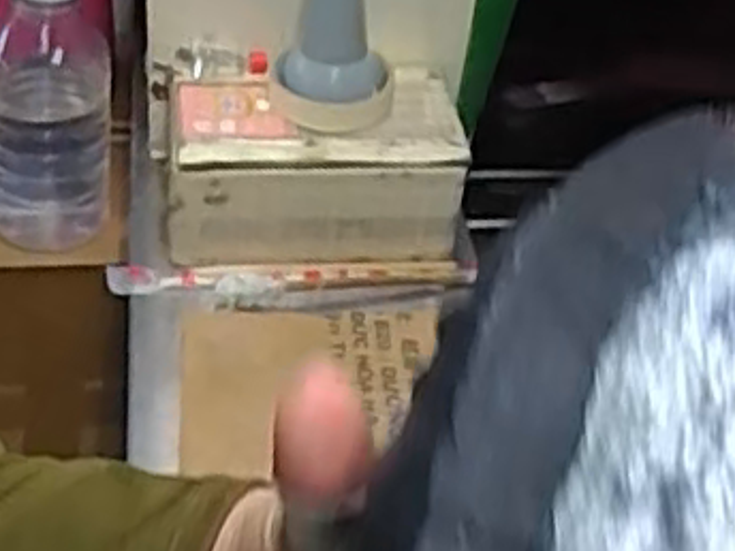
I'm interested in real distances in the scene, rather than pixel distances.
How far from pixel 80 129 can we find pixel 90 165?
30 millimetres

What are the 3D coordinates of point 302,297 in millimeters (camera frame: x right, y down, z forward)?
(-43, 15, 805)

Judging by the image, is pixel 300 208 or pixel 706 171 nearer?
pixel 706 171

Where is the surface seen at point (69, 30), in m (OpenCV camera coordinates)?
(-0.210, -0.172, 0.848)

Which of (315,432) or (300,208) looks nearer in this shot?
(315,432)

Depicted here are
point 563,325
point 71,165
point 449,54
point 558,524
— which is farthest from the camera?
point 449,54

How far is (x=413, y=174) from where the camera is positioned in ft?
2.643

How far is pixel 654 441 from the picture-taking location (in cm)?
20.8

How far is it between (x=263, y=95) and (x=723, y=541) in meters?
0.656

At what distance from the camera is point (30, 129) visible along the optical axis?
88.8cm

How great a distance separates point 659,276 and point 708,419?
28mm

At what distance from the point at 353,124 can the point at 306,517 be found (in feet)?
1.944

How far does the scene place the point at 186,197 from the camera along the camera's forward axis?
30.79 inches

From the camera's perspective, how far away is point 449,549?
0.609 feet

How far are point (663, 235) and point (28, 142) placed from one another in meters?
0.736

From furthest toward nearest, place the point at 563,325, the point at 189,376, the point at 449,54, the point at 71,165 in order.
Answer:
the point at 449,54 → the point at 71,165 → the point at 189,376 → the point at 563,325

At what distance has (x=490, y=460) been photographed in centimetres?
19.4

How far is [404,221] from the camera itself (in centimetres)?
81.8

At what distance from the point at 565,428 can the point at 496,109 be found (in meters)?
0.833

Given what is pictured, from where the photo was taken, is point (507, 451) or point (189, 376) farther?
point (189, 376)

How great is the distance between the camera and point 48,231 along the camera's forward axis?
95.8 cm

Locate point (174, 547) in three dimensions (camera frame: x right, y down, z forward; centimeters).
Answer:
(-4.8, 6.7, 30.6)

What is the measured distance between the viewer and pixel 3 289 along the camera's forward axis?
917 millimetres
